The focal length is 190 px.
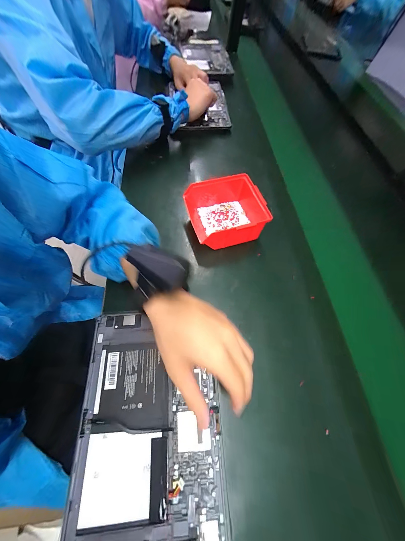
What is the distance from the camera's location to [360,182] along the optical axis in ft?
3.34

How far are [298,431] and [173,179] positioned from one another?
52.6 cm

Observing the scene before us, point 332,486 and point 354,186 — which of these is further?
point 354,186

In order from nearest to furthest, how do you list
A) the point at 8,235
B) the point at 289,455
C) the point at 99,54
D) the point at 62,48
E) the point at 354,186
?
the point at 8,235, the point at 289,455, the point at 62,48, the point at 99,54, the point at 354,186

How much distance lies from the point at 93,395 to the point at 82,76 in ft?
1.69

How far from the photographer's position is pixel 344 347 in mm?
286

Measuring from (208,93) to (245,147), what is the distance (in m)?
0.15

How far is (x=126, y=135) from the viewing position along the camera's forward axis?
1.267ft

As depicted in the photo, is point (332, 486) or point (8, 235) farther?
point (332, 486)

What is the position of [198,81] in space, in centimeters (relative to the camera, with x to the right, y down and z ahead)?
(-1.1, -48.3, 47.8)

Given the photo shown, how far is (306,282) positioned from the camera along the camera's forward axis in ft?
1.14

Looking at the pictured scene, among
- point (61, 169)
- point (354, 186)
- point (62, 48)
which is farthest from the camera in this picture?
point (354, 186)

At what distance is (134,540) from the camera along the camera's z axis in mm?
188

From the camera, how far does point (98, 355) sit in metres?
0.26

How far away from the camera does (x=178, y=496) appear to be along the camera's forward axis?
8.00 inches

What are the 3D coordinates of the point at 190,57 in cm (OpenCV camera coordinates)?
(-4.5, -78.0, 68.4)

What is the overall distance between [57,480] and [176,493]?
0.23 m

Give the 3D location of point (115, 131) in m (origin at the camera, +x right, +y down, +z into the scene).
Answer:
(-0.177, -0.281, 0.377)

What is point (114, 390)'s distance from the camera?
0.784 feet

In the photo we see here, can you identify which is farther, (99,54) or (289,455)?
(99,54)

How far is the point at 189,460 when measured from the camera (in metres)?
0.22

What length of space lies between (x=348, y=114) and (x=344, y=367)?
4.415 ft

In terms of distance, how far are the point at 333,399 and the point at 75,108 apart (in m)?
0.64
